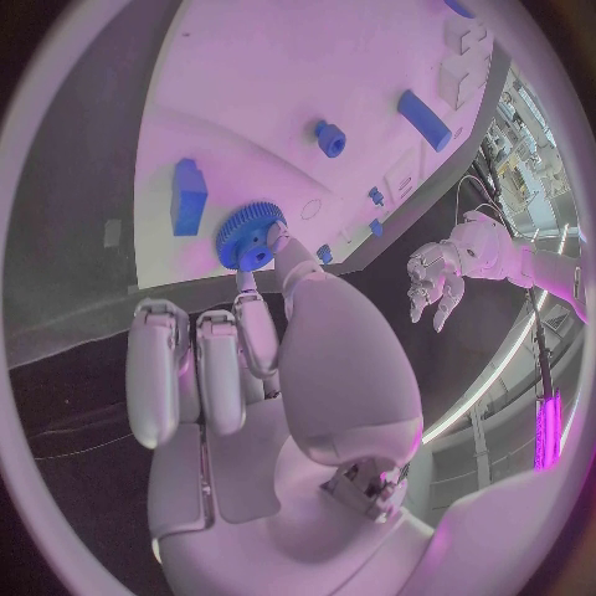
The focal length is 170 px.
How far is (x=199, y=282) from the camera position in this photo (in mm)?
162

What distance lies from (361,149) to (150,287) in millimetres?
208

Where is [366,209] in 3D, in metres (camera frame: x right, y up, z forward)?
(0.115, 0.110, 0.229)

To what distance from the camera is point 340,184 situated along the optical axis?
137 millimetres

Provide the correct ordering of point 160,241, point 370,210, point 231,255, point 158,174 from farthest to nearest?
point 370,210 → point 231,255 → point 160,241 → point 158,174

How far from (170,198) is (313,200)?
0.121 meters

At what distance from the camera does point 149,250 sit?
0.296 ft

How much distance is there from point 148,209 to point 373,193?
23.1cm

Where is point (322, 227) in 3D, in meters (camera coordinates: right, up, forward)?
(0.039, 0.073, 0.207)

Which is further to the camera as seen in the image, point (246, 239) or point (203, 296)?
point (203, 296)

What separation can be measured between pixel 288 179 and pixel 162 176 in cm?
8.5

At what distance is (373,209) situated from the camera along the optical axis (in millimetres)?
241

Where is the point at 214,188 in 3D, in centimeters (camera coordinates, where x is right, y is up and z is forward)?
(-4.7, 5.4, 8.7)

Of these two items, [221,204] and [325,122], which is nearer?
[325,122]

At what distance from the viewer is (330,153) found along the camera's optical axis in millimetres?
73

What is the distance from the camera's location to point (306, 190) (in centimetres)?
13.3

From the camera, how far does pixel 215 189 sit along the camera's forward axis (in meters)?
0.088

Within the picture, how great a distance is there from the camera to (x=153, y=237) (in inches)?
3.35

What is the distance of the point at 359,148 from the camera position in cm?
10.9

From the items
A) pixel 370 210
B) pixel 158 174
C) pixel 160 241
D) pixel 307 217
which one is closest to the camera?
pixel 158 174

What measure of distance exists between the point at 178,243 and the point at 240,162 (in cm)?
6.6

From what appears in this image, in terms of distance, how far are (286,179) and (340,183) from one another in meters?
0.056

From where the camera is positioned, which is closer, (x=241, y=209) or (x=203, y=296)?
(x=241, y=209)
